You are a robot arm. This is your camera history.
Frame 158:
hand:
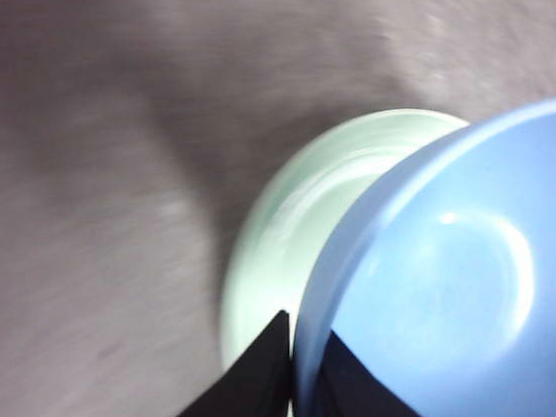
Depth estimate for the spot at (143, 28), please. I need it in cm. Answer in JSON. {"result_cm": 21.6}
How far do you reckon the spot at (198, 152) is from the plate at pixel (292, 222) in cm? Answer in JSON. {"result_cm": 5.8}
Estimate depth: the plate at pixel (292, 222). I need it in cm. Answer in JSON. {"result_cm": 23.1}
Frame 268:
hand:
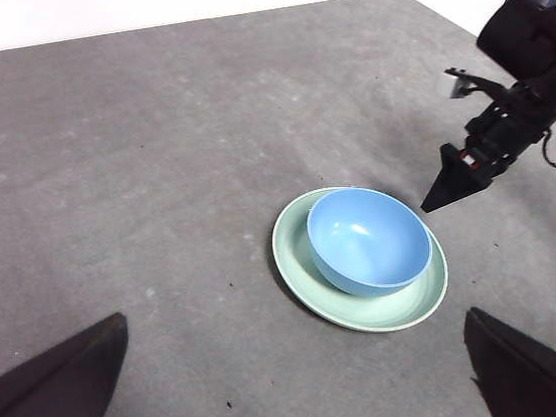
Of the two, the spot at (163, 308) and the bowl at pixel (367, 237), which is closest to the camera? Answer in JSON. {"result": "spot at (163, 308)"}
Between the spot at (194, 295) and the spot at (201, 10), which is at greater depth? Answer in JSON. {"result": "spot at (201, 10)"}
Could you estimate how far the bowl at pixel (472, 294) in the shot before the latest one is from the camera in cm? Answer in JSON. {"result_cm": 16.8}
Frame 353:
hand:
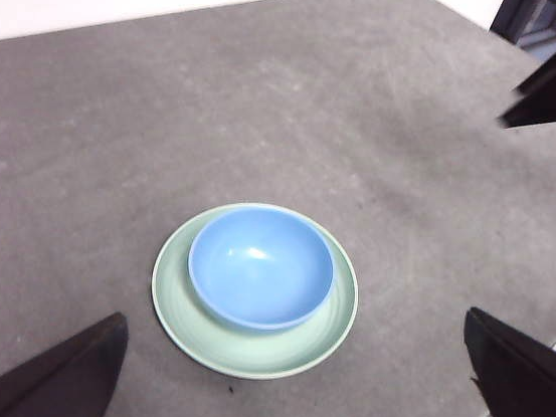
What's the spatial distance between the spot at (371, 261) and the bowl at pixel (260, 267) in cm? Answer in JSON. {"result_cm": 12.7}
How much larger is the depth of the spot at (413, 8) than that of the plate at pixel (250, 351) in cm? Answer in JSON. {"result_cm": 59.7}
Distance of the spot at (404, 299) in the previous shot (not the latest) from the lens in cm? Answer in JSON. {"result_cm": 49.3}
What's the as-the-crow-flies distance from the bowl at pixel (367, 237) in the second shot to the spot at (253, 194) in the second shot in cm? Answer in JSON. {"result_cm": 15.1}
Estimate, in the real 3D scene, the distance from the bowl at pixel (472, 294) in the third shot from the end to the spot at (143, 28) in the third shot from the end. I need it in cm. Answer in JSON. {"result_cm": 18.4}
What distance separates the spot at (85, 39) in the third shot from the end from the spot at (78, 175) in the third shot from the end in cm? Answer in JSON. {"result_cm": 6.0}
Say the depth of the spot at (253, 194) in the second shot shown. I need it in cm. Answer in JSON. {"result_cm": 57.5}
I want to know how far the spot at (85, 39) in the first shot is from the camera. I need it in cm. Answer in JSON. {"result_cm": 20.9}
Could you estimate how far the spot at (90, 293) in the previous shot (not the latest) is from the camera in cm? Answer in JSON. {"result_cm": 44.8}
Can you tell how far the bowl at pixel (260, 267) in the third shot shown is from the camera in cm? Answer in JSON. {"result_cm": 48.9}
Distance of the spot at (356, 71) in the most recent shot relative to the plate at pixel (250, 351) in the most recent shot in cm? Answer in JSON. {"result_cm": 54.9}
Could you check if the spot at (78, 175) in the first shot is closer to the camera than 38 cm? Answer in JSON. {"result": true}
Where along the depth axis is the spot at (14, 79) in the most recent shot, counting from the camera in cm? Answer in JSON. {"result_cm": 63.5}
